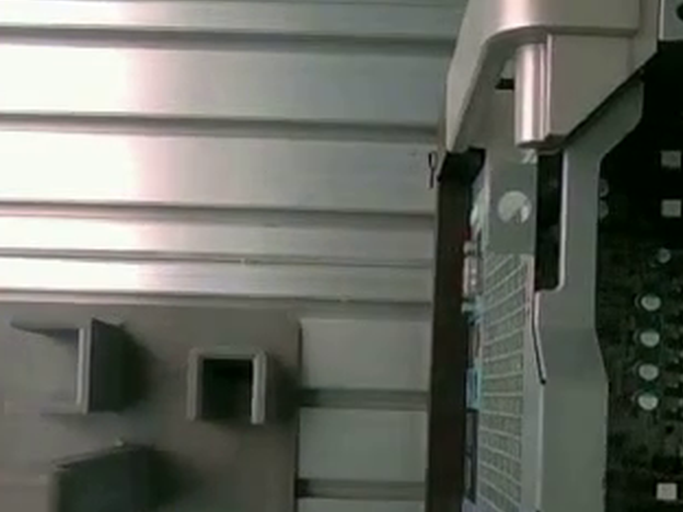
The range from the camera to the surface at (84,84) is 406 millimeters.
The distance separating the surface at (84,184) and the surface at (84,84) is roughly 46 millimeters.
In this photo, of the surface at (73,462) and the surface at (480,287), the one closer to the camera is the surface at (73,462).
The depth gap between the surface at (546,143) and the farther surface at (502,394) is 44 millimeters.
The distance from the surface at (73,462) to the surface at (202,31) is 215 millimeters.
The distance between the lens and the surface at (84,184) is 398 millimeters.
